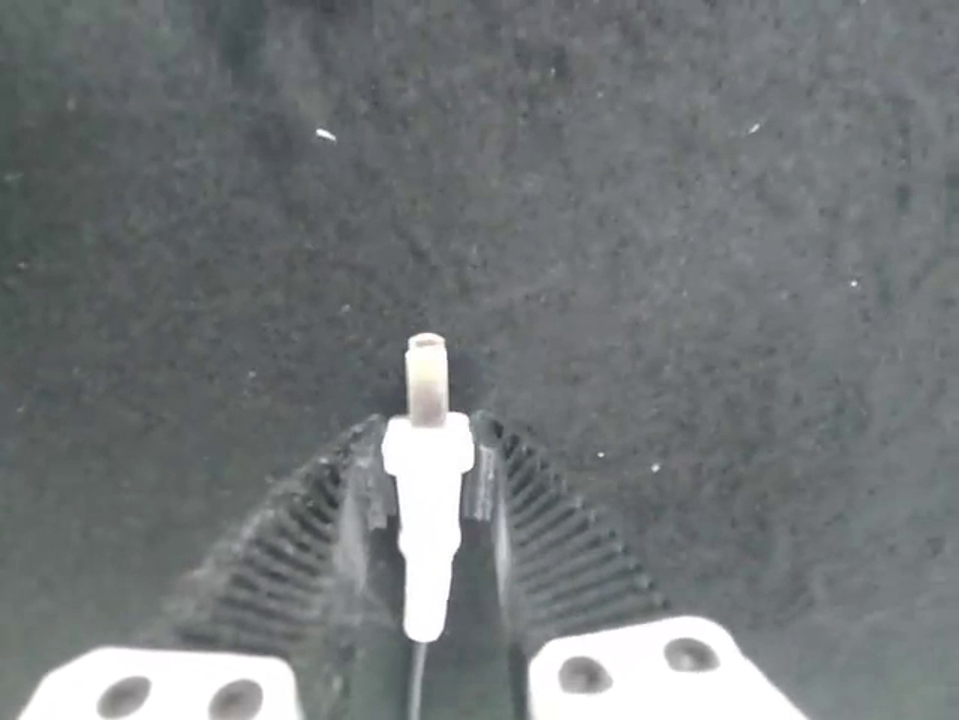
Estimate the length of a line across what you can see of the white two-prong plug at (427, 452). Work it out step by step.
Physical size ≈ 6.0 cm
Endpoints: (427, 333), (427, 642)
Apparent size = 642 − 333 = 309 px
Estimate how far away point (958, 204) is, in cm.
13.4
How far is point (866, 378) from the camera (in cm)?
13.8
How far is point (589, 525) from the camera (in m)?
0.096
